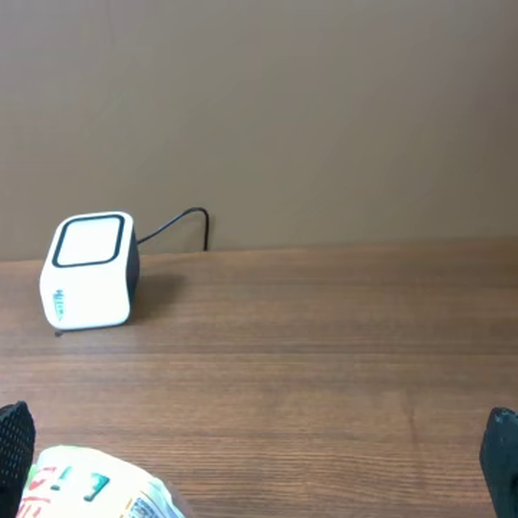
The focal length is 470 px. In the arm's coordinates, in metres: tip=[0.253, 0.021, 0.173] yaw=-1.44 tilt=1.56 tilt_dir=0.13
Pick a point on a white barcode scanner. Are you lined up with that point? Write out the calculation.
White barcode scanner: pixel (91, 272)
Going straight down, the gripper lands: below the image
Gap right in the image: about -0.182 m
Gap up in the image: about 0.349 m
Image right, in the arm's axes = (cos(yaw), sin(yaw)) = (cos(-1.44), sin(-1.44)) = (0.130, -0.991)
Image up, in the arm's axes = (-sin(yaw), cos(yaw)) = (0.991, 0.130)
Move = gap right * image right + gap up * image up = -0.182 * (0.130, -0.991) + 0.349 * (0.991, 0.130) = (0.322, 0.226) m
Goal = tip + move = (0.253, 0.021) + (0.322, 0.226) = (0.575, 0.247) m
Length of the move = sqrt(0.322^2 + 0.226^2) = 0.393 m
Lined up (within 0.02 m)? 0.393 >= 0.02, so no
